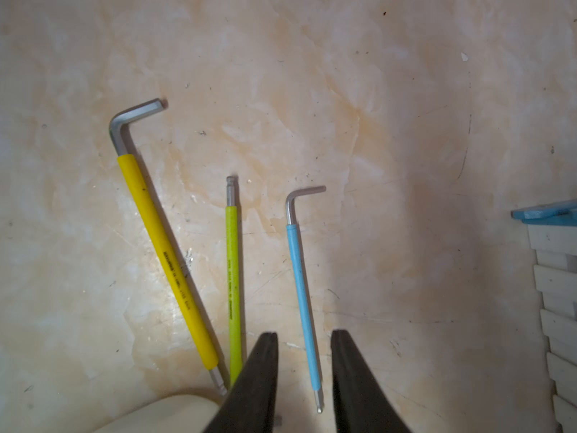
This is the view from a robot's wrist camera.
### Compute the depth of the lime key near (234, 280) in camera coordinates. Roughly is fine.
16 cm

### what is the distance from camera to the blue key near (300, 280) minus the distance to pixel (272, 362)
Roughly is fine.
9 cm

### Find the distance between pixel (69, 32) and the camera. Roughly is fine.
16 cm

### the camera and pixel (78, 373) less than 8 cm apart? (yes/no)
no

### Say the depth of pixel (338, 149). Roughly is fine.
17 cm

